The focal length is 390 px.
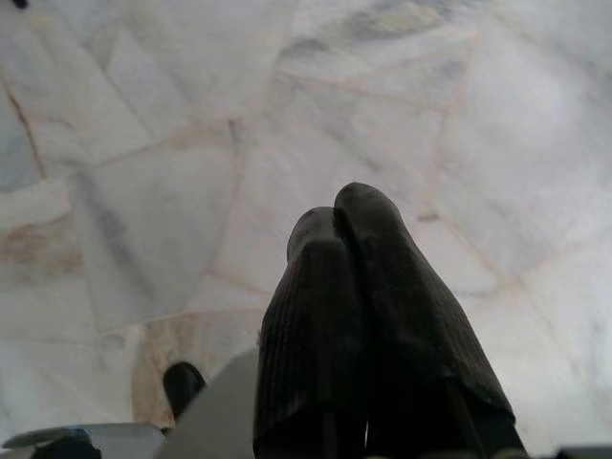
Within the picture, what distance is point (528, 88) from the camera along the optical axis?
659mm

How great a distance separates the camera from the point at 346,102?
690mm

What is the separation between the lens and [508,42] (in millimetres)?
670

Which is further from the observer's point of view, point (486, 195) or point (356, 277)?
point (486, 195)

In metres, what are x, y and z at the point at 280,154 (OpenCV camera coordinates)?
(-0.050, -0.126, 0.694)

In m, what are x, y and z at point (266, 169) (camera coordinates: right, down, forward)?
(-0.076, -0.099, 0.694)

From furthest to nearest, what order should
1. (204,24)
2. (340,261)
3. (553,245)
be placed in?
(204,24) → (553,245) → (340,261)

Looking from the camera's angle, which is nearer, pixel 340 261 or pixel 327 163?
pixel 340 261

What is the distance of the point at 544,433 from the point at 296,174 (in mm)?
575

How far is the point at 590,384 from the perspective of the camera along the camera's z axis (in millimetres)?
609

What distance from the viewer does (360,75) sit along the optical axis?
69.2cm

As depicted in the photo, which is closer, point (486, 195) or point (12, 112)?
point (486, 195)

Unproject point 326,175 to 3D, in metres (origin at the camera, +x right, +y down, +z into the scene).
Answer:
(0.032, -0.087, 0.681)

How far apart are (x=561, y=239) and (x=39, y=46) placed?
110.1 cm

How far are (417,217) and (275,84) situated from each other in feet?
1.152

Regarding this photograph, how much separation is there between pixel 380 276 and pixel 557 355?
0.707m

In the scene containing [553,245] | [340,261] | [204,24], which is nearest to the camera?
[340,261]

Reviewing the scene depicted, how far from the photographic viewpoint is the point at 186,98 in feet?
2.427

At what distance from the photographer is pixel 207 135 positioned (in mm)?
717

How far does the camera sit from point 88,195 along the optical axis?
0.747 m

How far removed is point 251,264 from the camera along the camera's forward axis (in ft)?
2.225

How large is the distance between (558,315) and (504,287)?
0.304ft

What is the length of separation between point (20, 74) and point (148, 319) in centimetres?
61.9
